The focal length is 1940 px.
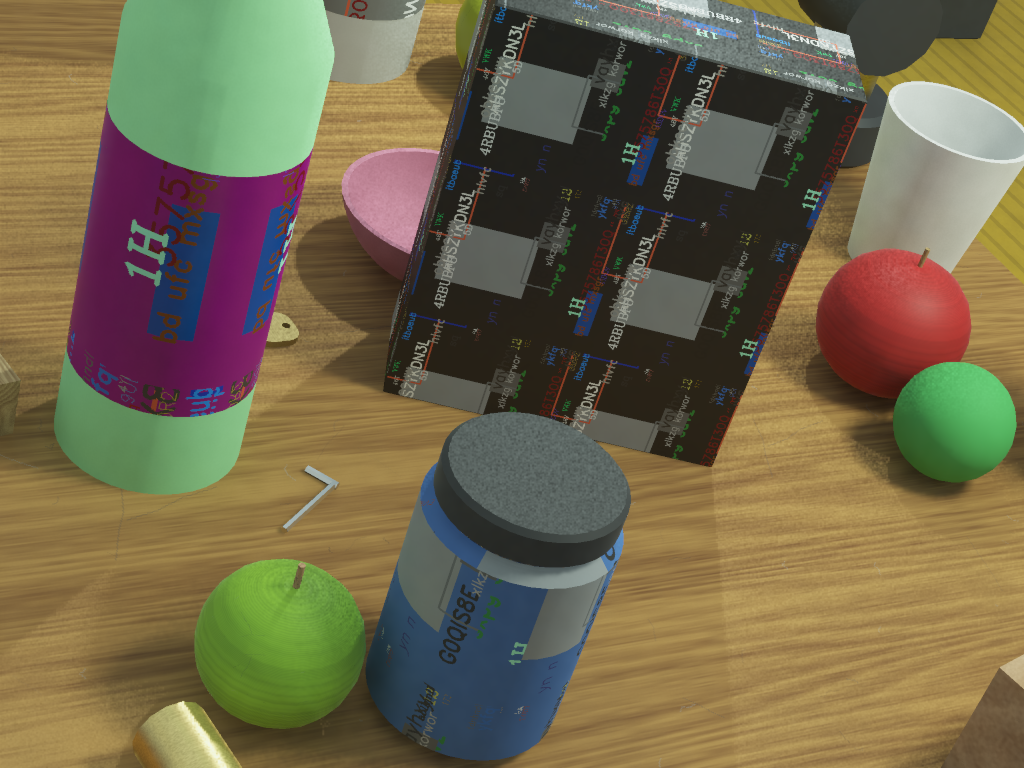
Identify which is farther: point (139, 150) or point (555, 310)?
point (555, 310)

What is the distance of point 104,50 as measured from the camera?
1.03 meters

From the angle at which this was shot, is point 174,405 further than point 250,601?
Yes

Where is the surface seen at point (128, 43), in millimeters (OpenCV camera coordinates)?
(-133, -118, 670)

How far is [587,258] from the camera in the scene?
816 mm

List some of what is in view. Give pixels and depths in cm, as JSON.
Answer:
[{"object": "cup", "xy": [933, 176], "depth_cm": 101.0}, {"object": "jar", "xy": [497, 585], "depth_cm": 64.2}]

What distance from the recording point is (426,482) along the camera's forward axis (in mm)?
668

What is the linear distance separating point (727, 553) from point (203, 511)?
227 mm

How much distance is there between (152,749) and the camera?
2.094ft

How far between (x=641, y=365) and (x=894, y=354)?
0.15m

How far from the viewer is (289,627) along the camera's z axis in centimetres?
65.4

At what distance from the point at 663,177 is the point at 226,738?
0.945 ft

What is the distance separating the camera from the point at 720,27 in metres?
0.79

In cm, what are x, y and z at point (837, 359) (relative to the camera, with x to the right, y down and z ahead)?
(15.9, -1.2, 94.4)

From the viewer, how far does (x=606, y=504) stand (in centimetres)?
65.5

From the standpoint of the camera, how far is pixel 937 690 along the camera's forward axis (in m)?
0.80

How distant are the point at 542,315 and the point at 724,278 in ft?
0.26

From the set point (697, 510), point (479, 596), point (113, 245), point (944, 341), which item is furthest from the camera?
point (944, 341)
